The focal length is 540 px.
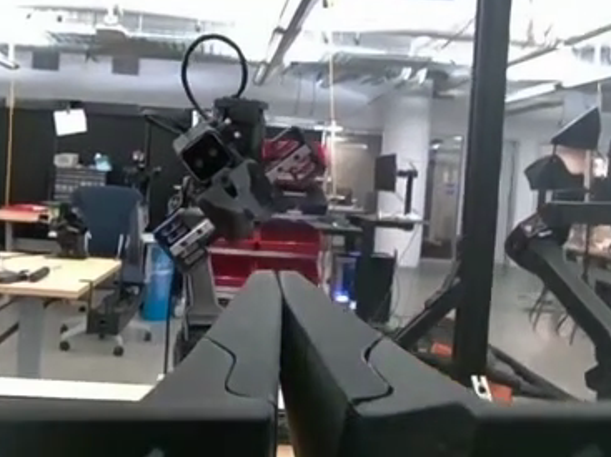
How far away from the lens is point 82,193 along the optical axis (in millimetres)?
3788

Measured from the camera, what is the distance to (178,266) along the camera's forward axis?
0.541 m

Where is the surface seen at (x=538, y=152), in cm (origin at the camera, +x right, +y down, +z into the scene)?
(217.8, -73.3, 541.7)

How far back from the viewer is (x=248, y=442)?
3.4cm

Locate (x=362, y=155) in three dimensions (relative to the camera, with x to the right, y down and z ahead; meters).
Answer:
(0.500, -0.676, 5.048)

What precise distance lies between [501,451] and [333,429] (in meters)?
0.036

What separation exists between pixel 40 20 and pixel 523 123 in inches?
183.95

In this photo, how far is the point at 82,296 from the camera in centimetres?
187.6

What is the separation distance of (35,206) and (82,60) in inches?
59.71

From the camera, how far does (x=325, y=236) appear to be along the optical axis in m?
4.656

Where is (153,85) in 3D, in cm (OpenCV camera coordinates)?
(-151.8, -143.5, 519.6)

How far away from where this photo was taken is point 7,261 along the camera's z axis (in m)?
2.233

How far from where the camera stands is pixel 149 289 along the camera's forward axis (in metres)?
4.102

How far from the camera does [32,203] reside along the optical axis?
187.85 inches

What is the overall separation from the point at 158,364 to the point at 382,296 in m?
1.908

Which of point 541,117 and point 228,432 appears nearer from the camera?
point 228,432

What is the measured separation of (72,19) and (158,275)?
8.365 feet

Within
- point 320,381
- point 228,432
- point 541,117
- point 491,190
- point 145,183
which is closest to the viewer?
point 228,432

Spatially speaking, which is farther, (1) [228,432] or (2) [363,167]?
(2) [363,167]

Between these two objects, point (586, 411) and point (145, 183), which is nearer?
point (586, 411)

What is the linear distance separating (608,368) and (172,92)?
499.5cm

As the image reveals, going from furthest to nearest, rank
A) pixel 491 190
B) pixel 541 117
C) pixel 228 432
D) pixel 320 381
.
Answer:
pixel 541 117 → pixel 491 190 → pixel 320 381 → pixel 228 432

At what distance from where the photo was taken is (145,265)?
13.043 ft
